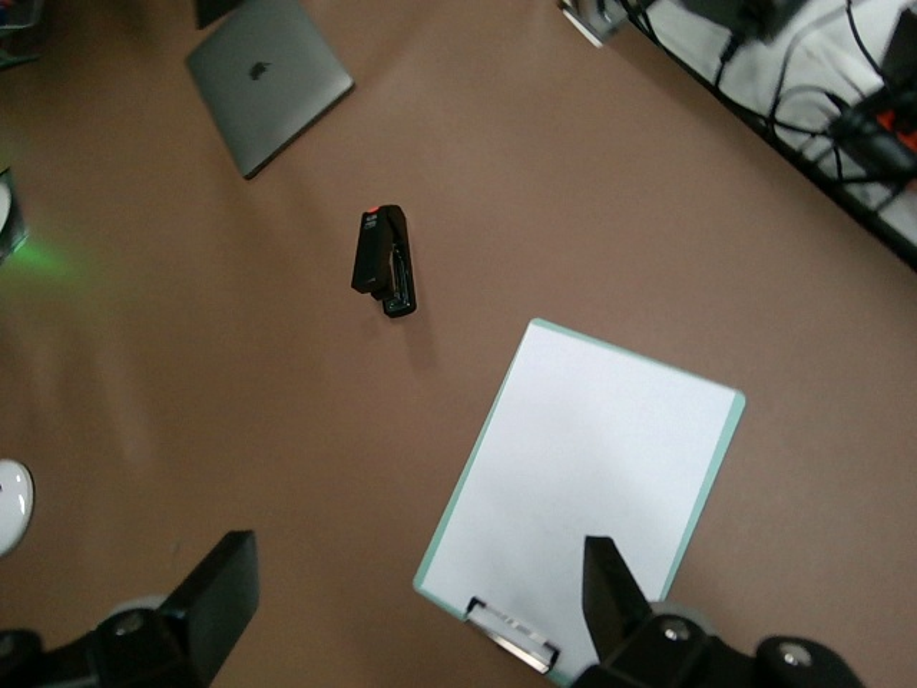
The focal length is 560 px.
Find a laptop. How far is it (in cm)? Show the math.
Location: (265, 72)
Edge pixels: (214, 119), (316, 29)
Apparent size = sqrt((316 - 214)**2 + (119 - 29)**2) = 136 px
Actual size ~ 20.9 cm
Depth = focal length * actual size / apparent size = 560 * 20.9 / 136 = 86.1 cm
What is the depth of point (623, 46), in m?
0.638
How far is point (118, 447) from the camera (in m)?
0.772
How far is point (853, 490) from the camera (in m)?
0.456
